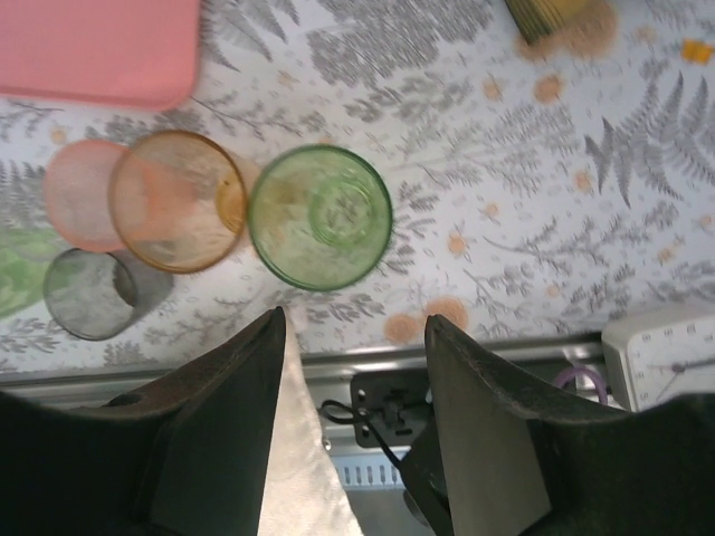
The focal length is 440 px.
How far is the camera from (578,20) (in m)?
0.351

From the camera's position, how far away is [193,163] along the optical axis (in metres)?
0.255

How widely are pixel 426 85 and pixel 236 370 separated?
333mm

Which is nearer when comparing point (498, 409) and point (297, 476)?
point (498, 409)

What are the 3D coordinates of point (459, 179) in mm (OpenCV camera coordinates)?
(85, -74, 375)

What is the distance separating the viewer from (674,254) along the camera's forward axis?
1.220ft

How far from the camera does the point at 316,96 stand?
37.3 centimetres

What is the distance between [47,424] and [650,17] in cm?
45.6

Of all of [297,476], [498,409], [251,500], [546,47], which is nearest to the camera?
[498,409]

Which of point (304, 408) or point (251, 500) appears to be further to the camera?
point (304, 408)

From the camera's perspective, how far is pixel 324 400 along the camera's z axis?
411 mm

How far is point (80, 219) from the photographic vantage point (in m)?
0.299

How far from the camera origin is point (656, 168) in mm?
363

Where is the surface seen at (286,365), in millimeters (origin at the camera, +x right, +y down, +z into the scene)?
(-51, 70, 309)

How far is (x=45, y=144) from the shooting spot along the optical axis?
394mm

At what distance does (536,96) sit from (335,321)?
0.257m

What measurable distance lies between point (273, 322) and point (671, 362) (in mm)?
361

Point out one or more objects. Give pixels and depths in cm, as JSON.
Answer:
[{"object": "metal rail", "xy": [514, 351], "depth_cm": 39.3}]
